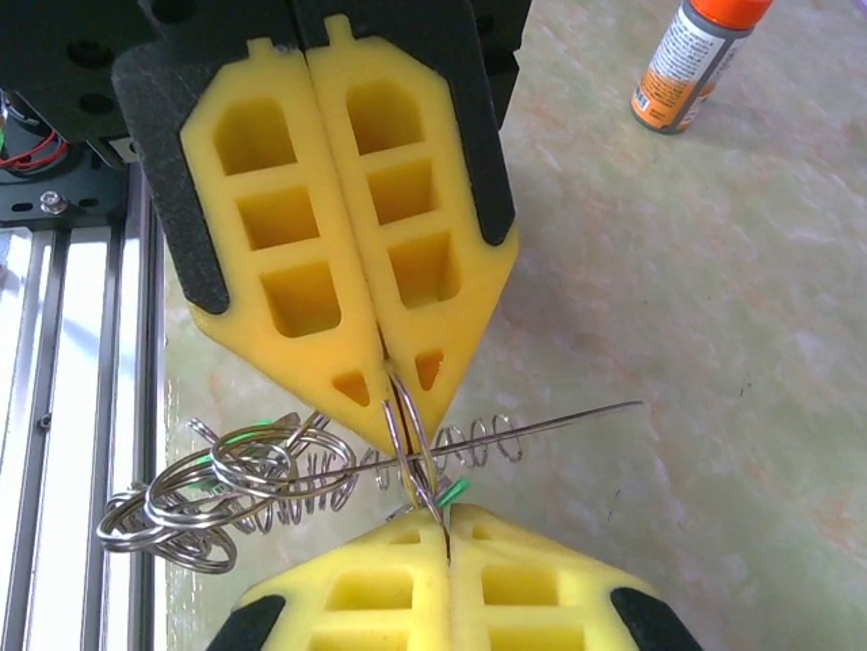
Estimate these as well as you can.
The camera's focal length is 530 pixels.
**To place a cup beside the silver screw near (x=52, y=202) on the side away from the orange-capped bottle near (x=709, y=30), should it go left or right of the silver screw near (x=52, y=202) in the image?**
left

**If the robot pushed the silver screw near (x=52, y=202) sideways toward the orange-capped bottle near (x=709, y=30), would it push to the left or right, as seen by the camera?**
right

